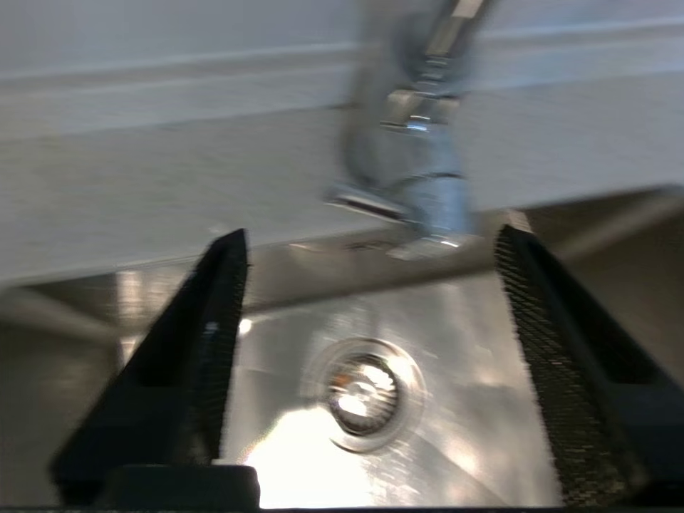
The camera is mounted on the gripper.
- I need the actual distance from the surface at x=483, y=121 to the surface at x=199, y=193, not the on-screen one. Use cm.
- 22.7 centimeters
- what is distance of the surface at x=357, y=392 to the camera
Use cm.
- 51.7 centimeters
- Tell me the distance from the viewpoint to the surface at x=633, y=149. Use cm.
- 38.9 centimeters
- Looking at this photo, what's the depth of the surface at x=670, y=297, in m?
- 0.403 meters
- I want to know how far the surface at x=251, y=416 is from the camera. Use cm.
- 49.1 centimeters
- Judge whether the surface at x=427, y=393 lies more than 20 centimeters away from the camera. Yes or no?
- Yes
